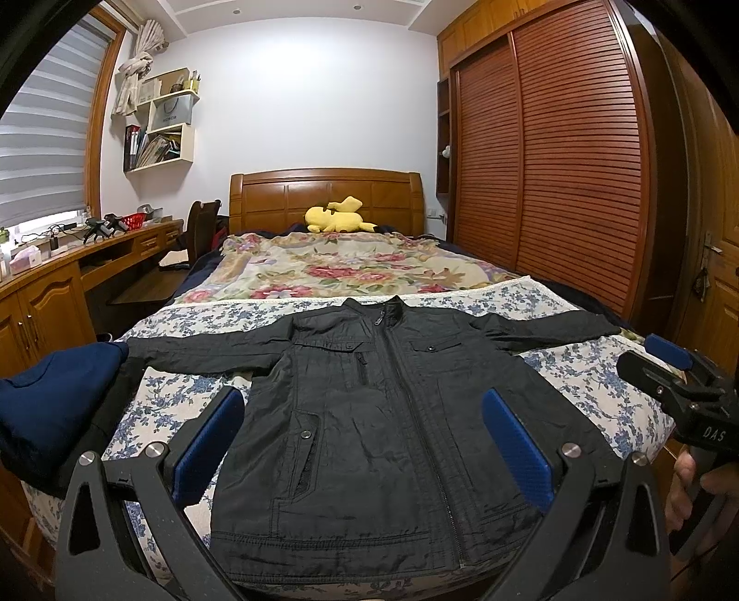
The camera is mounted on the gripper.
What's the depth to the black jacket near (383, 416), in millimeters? 390 mm
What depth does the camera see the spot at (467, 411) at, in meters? 0.394 m
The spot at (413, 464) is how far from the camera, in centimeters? 30.2 cm
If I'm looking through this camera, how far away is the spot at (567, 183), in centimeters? 81.6 cm
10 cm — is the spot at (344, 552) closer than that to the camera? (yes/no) No
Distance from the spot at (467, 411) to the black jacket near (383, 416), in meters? 0.128 m
